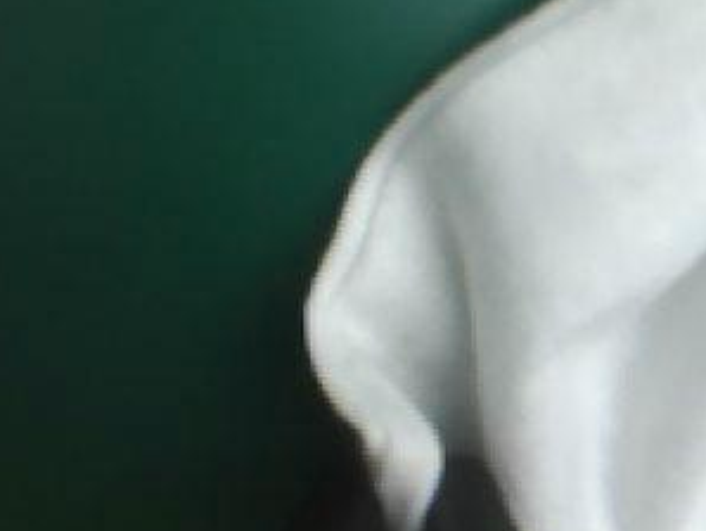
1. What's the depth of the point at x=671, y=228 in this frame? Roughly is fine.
around 11 cm
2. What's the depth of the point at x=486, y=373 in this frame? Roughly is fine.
around 11 cm
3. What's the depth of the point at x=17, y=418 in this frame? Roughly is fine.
around 11 cm
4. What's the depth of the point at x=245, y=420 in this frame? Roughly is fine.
around 12 cm
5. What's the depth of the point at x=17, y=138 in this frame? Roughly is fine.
around 10 cm
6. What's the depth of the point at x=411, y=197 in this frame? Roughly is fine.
around 11 cm
